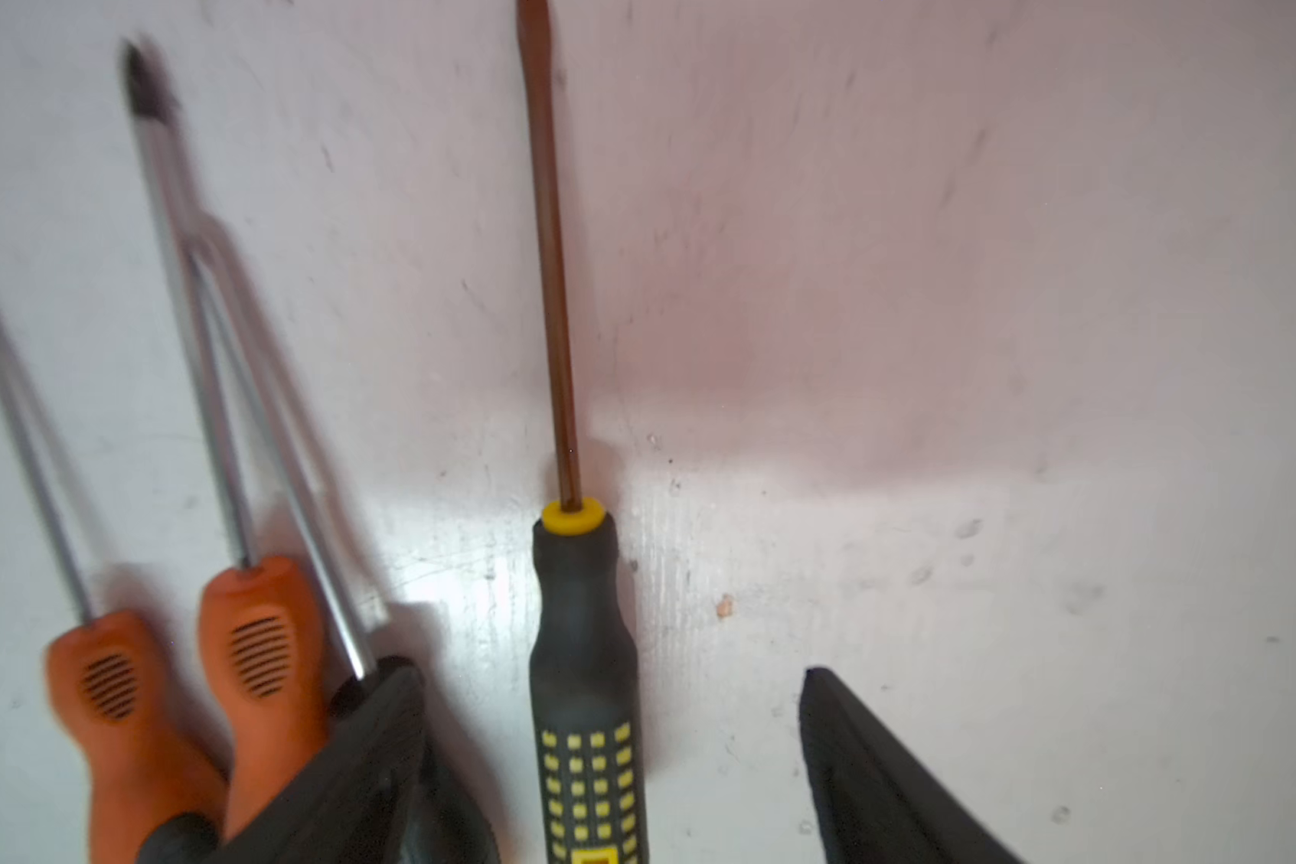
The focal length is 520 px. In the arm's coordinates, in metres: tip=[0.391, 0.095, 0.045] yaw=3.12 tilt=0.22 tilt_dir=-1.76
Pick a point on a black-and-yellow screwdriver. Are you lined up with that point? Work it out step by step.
Black-and-yellow screwdriver: at (580, 607)
Where the gripper would land: (624, 647)
Offset right in the picture ≈ -0.009 m
Offset up in the picture ≈ 0.009 m
Picture right, in the arm's axes = (cos(yaw), sin(yaw)) = (cos(3.12), sin(3.12)) = (-1.000, 0.022)
Picture up, in the arm's axes = (-sin(yaw), cos(yaw)) = (-0.022, -1.000)
Move = offset right · picture right + offset up · picture up = -0.009 · (-1.000, 0.022) + 0.009 · (-0.022, -1.000) = (0.009, -0.009) m
New position = tip + move = (0.391, 0.095) + (0.009, -0.009) = (0.400, 0.086) m
Distance to move = √(0.009² + (-0.009)²) = 0.013 m
Lined up (within 0.02 m)? 0.013 < 0.02, so yes
